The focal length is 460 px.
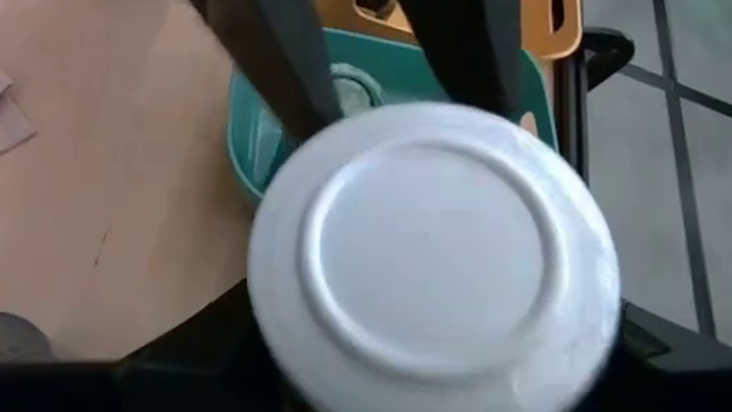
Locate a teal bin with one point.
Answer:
(256, 150)

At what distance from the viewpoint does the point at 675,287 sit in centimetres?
156.2

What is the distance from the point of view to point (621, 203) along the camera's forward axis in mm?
1606

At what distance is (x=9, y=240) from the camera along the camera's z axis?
25.4cm

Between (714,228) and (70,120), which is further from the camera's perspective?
(714,228)

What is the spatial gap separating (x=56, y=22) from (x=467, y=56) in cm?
33.2

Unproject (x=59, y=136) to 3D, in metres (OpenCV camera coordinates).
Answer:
(-0.194, -0.044, 0.280)

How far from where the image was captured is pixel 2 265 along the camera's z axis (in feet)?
0.816

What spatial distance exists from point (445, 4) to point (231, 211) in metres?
0.242

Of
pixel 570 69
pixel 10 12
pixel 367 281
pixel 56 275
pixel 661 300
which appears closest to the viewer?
pixel 367 281

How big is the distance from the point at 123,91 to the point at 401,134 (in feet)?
0.997

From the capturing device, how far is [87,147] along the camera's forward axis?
284 mm

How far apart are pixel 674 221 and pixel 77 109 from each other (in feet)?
6.174

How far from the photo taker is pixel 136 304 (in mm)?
266

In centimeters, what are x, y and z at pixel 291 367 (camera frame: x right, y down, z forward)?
(-0.8, 1.8, 5.2)

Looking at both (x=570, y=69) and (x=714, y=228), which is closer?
(x=570, y=69)

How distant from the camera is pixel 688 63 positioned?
6.678 feet

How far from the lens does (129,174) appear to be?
287 mm
